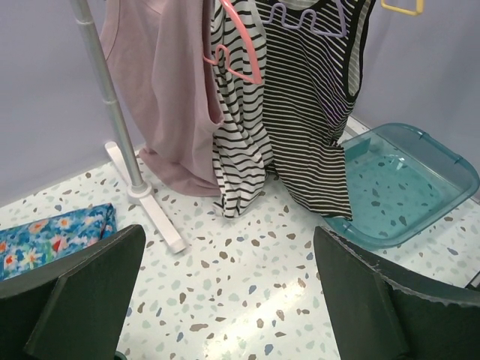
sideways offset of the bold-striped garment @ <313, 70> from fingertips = Right 5.1 inches
